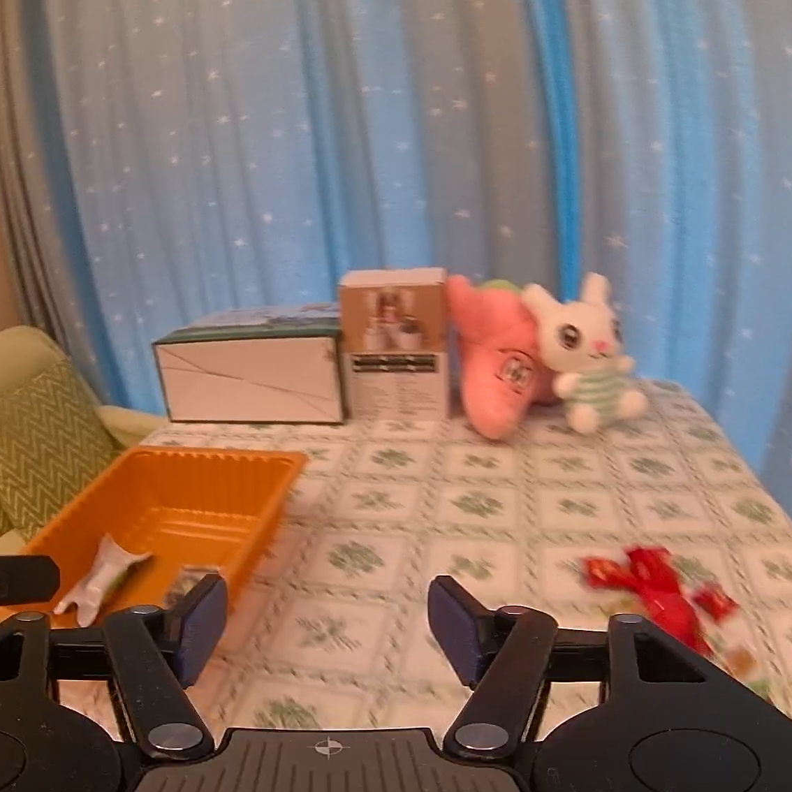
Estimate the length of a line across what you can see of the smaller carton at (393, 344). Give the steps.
True size ≈ 13.4 cm
Edges: (342, 346), (447, 343)
Apparent size = √((447 - 342)² + (346 - 343)²) = 105 px
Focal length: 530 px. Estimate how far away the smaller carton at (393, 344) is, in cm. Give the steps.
Distance from the camera = focal length × true size / apparent size = 530 × 13.4 / 105 = 67.6 cm
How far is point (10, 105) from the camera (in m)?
1.083
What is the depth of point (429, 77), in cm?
69.2
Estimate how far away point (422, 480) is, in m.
0.546
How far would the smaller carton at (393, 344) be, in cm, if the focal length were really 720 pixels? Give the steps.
Distance from the camera = focal length × true size / apparent size = 720 × 13.4 / 105 = 91.9 cm
